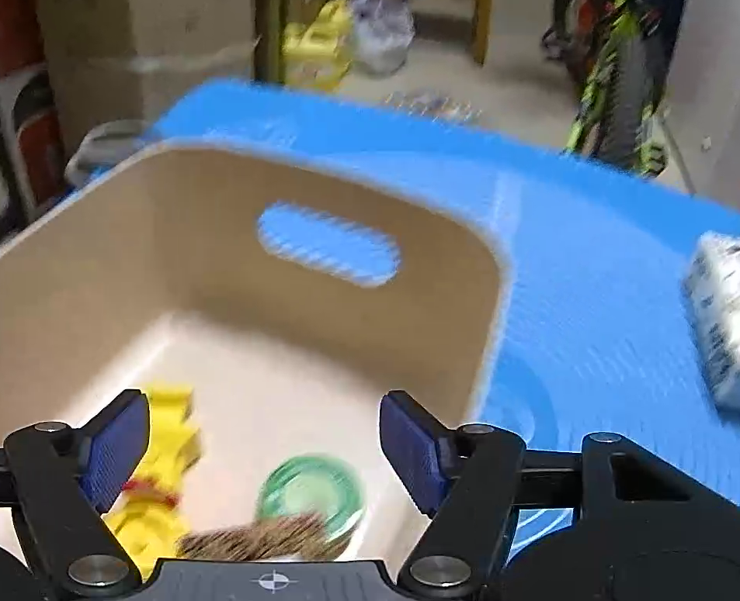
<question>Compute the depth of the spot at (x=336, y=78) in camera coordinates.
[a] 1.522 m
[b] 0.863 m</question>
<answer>a</answer>
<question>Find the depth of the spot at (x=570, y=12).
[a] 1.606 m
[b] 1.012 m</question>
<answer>a</answer>
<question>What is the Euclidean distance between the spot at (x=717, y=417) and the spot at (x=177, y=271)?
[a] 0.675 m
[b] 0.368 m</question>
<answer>b</answer>
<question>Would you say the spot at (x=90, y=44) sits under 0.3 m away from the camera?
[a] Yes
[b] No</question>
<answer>b</answer>
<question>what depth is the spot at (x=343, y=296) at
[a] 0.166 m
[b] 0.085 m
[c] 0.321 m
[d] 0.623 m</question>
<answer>c</answer>
